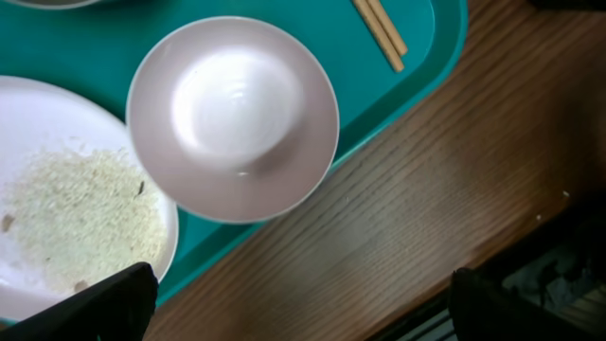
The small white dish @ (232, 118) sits 21.8 cm from the camera.
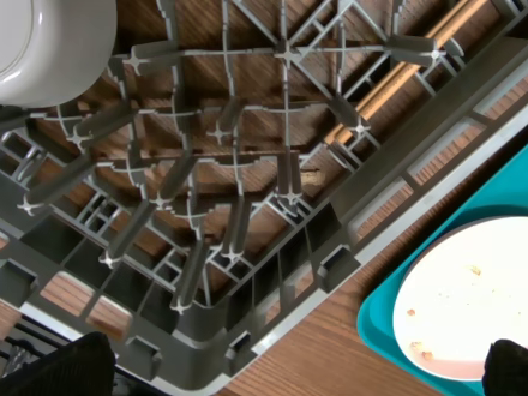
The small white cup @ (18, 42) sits 17.6 cm from the camera.
